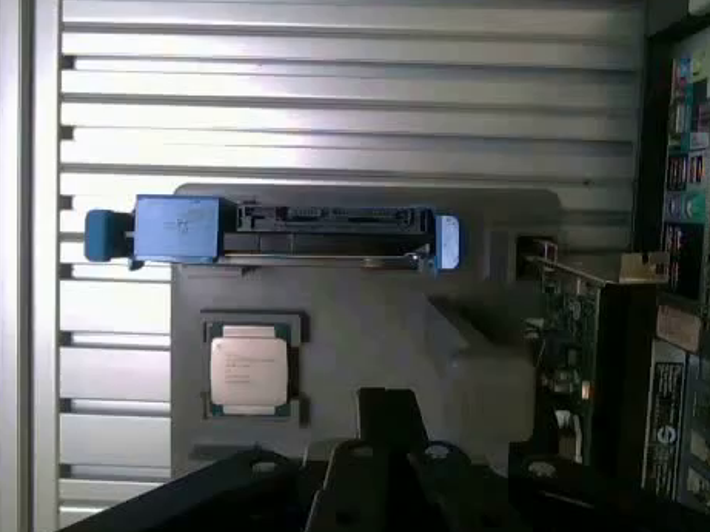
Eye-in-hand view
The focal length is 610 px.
the cpu at (248, 367) z distance from camera: 328mm
the point at (133, 99) z distance from camera: 336mm
less depth (the hard drive at (281, 235) vs the point at (241, 195)): the hard drive at (281, 235)
Euclidean the hard drive at (281, 235)–the cpu at (248, 367): 157mm
sensor-to-point at (157, 336) distance: 349mm
range to the point at (664, 139): 319mm
